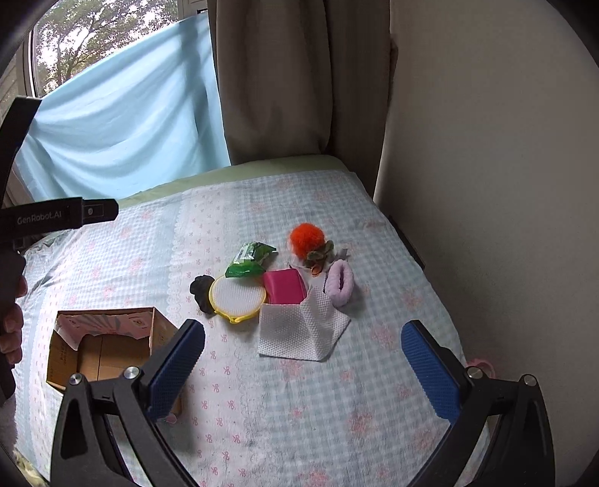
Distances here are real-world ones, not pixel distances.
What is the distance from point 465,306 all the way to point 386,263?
0.943 feet

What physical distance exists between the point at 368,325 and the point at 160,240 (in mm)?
548

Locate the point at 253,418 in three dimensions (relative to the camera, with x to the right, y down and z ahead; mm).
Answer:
(-73, 273, 286)

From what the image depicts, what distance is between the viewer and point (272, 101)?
646 mm

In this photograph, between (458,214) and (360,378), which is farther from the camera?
(458,214)

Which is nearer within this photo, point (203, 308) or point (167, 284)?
point (203, 308)

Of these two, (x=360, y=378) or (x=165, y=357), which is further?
(x=360, y=378)

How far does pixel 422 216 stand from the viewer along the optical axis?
2.118 feet

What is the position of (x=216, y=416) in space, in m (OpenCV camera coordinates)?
(-0.137, 0.278, 0.284)

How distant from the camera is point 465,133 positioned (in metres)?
0.40

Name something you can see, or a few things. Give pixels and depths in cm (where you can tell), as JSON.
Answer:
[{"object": "cardboard box", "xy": [103, 346]}, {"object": "purple scrunchie", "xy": [340, 281], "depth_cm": 40.5}, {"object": "white cloth", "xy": [299, 331], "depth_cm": 37.6}]

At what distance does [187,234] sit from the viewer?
1.836ft

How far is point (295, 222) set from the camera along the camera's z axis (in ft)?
1.86

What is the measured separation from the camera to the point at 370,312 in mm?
402

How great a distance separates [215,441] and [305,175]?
700mm

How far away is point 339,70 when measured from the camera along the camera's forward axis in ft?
1.95

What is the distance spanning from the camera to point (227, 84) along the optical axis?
58.6cm

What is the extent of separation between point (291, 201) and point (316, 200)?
2.60 inches
